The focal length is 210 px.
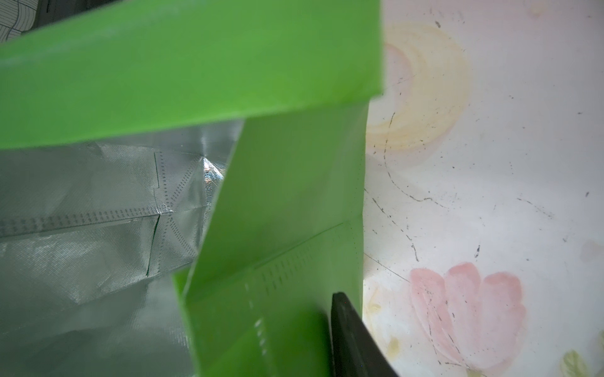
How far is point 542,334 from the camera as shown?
0.671ft

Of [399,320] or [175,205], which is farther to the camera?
[175,205]

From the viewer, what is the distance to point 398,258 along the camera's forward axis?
24.8cm

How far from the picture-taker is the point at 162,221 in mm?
261

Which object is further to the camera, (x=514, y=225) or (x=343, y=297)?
(x=514, y=225)

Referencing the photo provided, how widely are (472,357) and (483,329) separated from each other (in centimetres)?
3.0

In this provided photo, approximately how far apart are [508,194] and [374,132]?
5.94 inches

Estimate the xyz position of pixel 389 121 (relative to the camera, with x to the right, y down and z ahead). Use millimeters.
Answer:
(113, -73, 263)

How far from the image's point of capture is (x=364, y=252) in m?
0.259

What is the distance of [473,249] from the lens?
22.7 centimetres

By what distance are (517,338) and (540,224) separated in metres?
0.108

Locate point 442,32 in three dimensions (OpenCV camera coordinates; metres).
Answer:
(0.172, -0.170, 0.253)

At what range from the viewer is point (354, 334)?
2.67 inches

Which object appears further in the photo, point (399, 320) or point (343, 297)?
point (399, 320)

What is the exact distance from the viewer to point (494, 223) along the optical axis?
0.732 ft

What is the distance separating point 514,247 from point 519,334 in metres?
0.079

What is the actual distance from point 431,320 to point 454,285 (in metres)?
0.044

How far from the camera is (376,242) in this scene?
25.6 cm

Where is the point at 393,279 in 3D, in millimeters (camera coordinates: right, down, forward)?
(111, 104, 248)

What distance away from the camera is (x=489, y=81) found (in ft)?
0.772

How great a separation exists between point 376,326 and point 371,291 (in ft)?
0.122
